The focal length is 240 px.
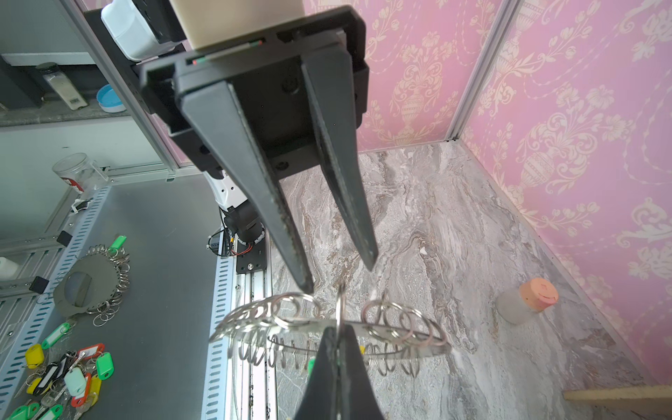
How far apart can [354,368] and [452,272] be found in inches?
23.33

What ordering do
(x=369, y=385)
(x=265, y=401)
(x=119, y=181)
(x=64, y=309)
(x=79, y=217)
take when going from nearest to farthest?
(x=369, y=385)
(x=265, y=401)
(x=64, y=309)
(x=79, y=217)
(x=119, y=181)

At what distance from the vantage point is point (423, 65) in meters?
0.726

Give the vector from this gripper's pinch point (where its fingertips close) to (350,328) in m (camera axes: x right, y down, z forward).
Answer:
(0.006, -0.007, -0.005)

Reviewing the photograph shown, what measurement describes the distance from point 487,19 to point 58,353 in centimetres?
125.2

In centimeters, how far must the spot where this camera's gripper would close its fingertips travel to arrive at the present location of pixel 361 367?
2.5

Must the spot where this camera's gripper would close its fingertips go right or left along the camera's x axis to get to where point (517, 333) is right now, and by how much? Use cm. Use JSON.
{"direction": "right", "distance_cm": 38.4}

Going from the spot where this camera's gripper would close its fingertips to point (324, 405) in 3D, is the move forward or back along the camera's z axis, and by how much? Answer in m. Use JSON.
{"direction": "back", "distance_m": 0.035}

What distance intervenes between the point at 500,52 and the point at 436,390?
863 millimetres

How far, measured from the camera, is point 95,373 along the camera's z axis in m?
0.442

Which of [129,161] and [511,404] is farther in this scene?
[129,161]

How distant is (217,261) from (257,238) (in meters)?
0.108

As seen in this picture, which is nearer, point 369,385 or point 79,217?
point 369,385

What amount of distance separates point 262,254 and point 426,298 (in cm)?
40.7

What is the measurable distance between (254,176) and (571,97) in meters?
0.770

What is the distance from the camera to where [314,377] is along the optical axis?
0.068 meters

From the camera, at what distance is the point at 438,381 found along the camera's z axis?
453 mm

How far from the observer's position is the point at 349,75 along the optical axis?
96 millimetres

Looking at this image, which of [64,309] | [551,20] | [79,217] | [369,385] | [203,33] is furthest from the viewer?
[79,217]

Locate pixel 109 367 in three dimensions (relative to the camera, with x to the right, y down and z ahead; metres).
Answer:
(-0.436, 0.289, 0.448)

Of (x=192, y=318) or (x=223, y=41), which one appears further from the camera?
(x=192, y=318)

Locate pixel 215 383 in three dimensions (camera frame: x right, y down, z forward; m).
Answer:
(-0.229, 0.314, 0.441)

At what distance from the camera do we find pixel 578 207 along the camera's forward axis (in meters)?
0.564

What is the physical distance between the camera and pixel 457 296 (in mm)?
549

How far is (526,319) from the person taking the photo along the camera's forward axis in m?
0.487

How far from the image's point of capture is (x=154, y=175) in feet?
2.463

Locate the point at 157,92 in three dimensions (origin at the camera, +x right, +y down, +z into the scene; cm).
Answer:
(-7.6, -4.4, 10.0)
